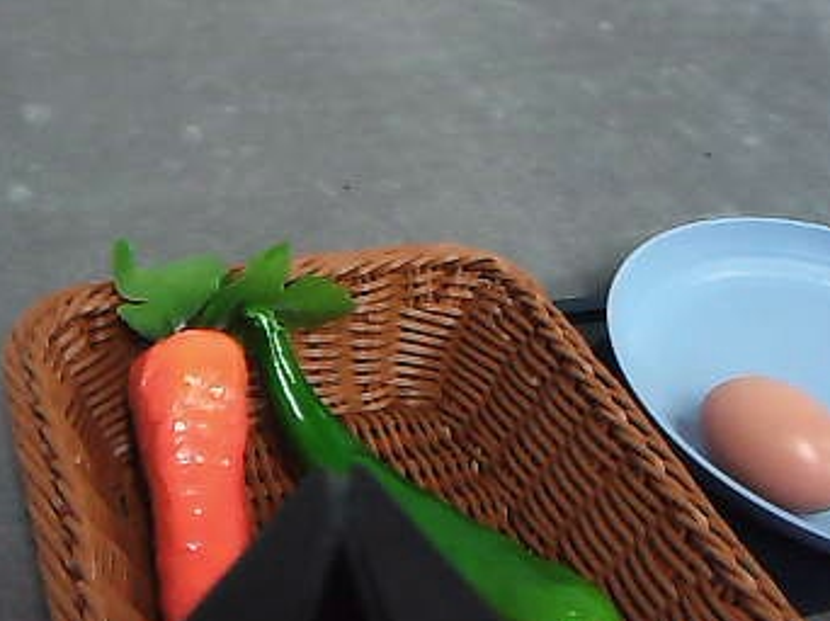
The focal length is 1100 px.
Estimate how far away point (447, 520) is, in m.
0.35
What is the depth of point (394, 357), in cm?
42.8
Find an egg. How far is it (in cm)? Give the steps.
Location: (772, 437)
Edge pixels: (750, 486), (809, 397)
Size in pixels = √((809 - 750)² + (486 - 397)²) = 107 px
Real size ≈ 4.2 cm
Depth = focal length · real size / size in pixels = 1100 · 4.2 / 107 = 43.2 cm
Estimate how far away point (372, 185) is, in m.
0.57
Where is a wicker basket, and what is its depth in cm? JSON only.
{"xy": [455, 365], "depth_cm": 42.9}
